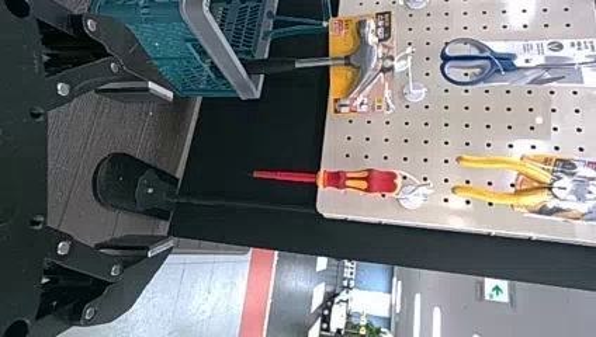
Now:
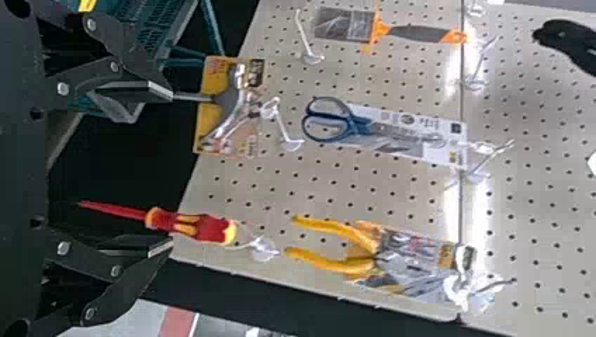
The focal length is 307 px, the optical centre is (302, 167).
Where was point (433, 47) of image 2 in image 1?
out of view
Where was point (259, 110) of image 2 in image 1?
[392, 63]
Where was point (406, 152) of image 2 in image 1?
[562, 80]
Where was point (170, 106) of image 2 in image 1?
[282, 77]
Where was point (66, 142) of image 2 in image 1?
[196, 126]
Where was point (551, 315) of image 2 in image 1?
out of view
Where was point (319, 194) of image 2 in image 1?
[456, 139]
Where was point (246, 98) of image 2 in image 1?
[378, 54]
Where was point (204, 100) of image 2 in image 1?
[336, 63]
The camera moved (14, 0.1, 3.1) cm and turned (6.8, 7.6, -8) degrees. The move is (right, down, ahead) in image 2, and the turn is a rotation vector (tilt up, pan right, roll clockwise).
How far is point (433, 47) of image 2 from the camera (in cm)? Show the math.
In image 1: out of view, so can't triangulate
Estimated depth ~ 55.4 cm
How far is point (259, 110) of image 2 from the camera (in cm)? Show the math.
In image 1: (392, 63)
Lens distortion: small
Corrected for the turn = (392, 63) rotated by (-6.8, -7.6, 8) degrees = (357, 115)
Parallax in x = 357 - 259 = 98 px
Pixels from centre = 357 - 302 = 55 px
Depth = (focal length * move right - pixels from centre * move ahead) / parallax = (307 * 14 - 55 * 3.1) / 98 = (4298 - 170.5) / 98 = 4127.5 / 98 = 42.1 cm
